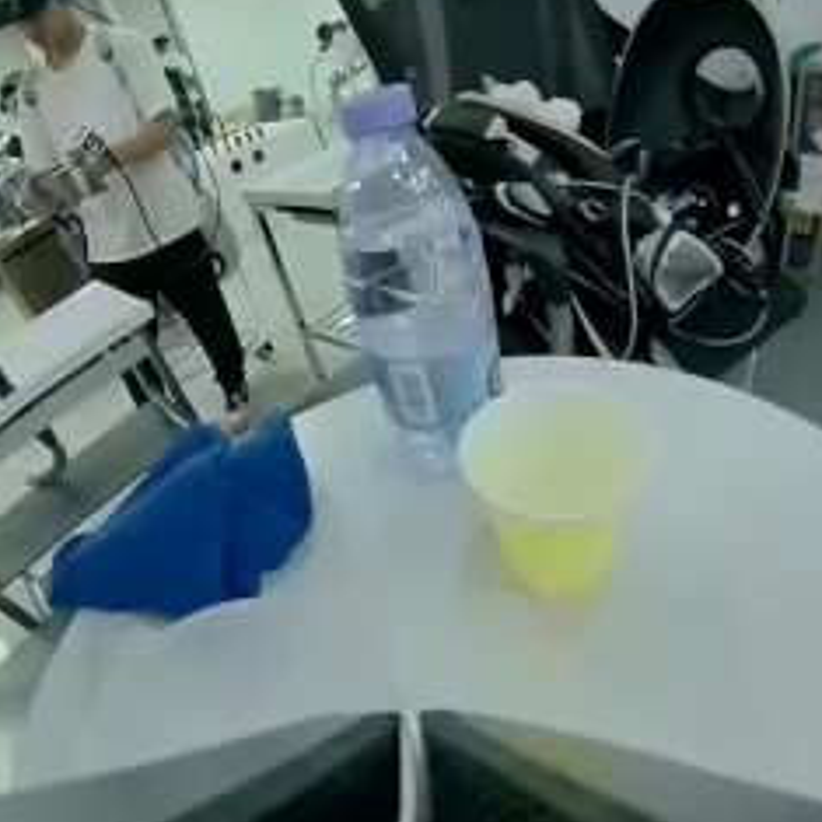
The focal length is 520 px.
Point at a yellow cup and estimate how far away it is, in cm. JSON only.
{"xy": [547, 456], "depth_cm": 20.2}
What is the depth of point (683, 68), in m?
0.683
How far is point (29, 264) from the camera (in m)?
2.411
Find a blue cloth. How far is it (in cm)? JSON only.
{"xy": [222, 512], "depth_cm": 25.1}
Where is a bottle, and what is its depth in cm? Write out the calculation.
Location: (414, 267)
Opposite edges: (346, 294), (483, 263)
Span in the image = √((483 - 346)² + (294 - 263)²) = 140 px
True span ≈ 6.2 cm
Depth = focal length · true span / span in the image = 520 · 6.2 / 140 = 23.0 cm
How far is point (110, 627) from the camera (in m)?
0.262
